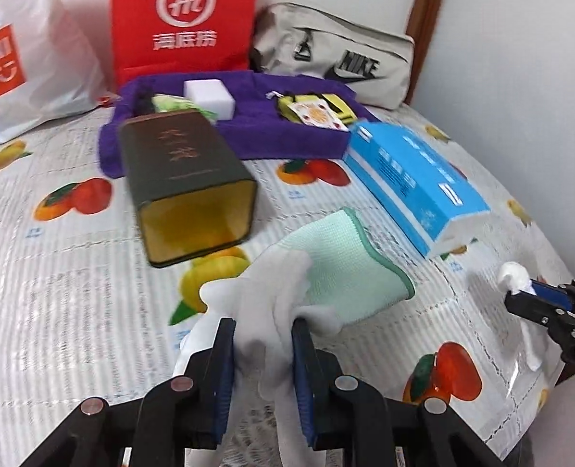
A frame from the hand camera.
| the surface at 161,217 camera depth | 16.5 cm. |
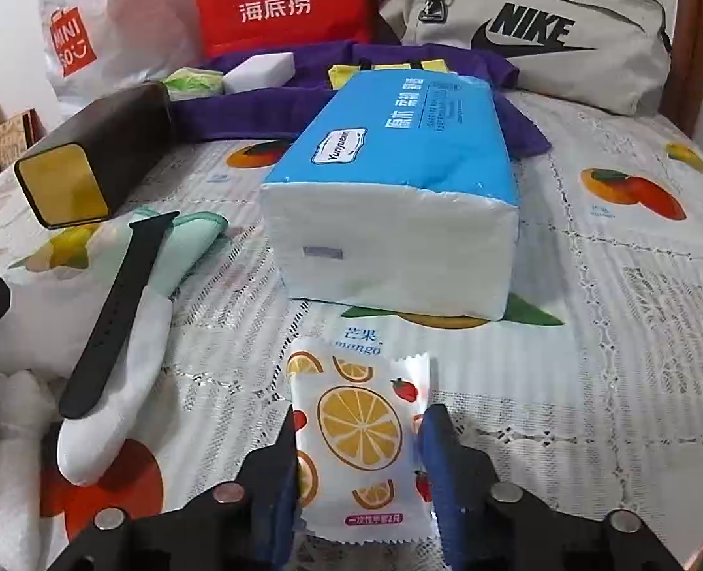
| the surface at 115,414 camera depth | 11.8 cm. |
